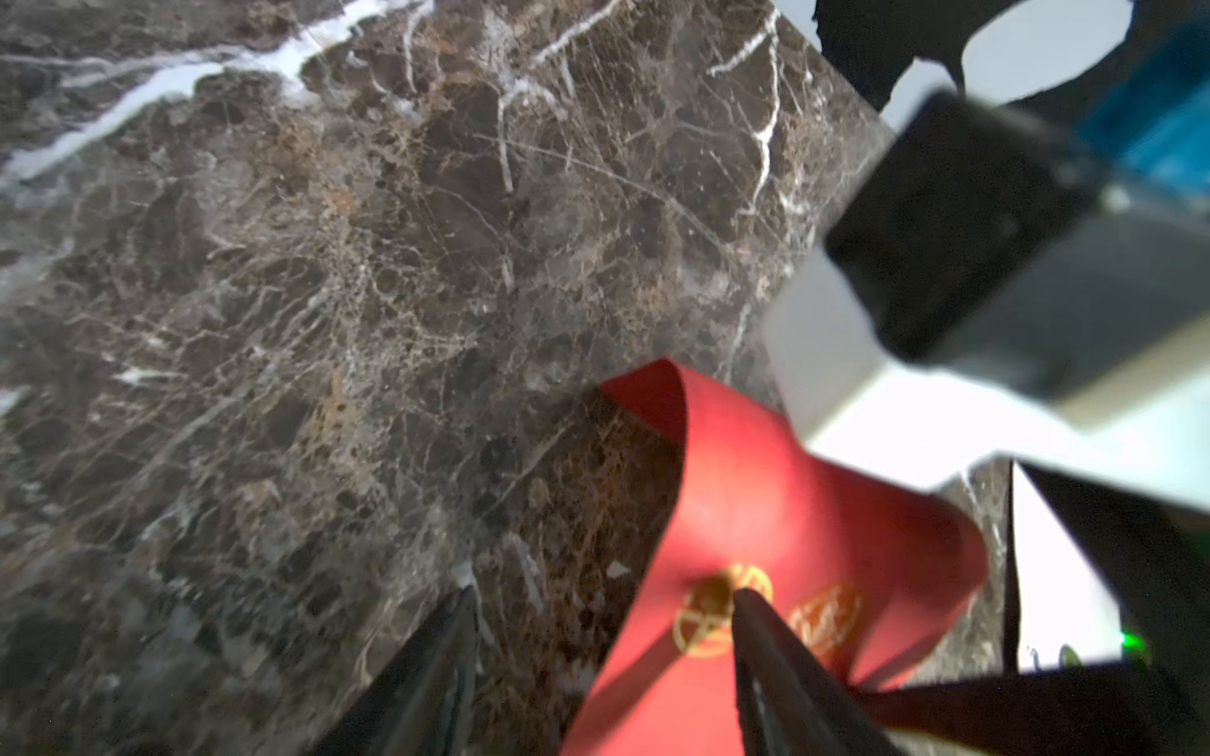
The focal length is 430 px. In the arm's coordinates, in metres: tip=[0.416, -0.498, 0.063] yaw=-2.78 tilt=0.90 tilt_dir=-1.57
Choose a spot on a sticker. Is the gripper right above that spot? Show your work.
Sticker: pixel (706, 608)
Where the gripper would land: (542, 588)
Error right in the picture ≈ 0.024 m
Error up in the picture ≈ -0.001 m
Picture right, in the arm's axes = (cos(yaw), sin(yaw)) = (cos(-2.78), sin(-2.78)) = (-0.935, -0.354)
Picture up, in the arm's axes = (-sin(yaw), cos(yaw)) = (0.354, -0.935)
Move = error right * picture right + error up * picture up = 0.024 * (-0.935, -0.354) + (-0.001) * (0.354, -0.935) = (-0.023, -0.008) m
Target = tip + move = (0.416, -0.498) + (-0.023, -0.008) = (0.393, -0.506) m
Length of the move = sqrt((-0.023)^2 + (-0.008)^2) = 0.024 m
Lined up (within 0.02 m)? 0.024 >= 0.02, so no
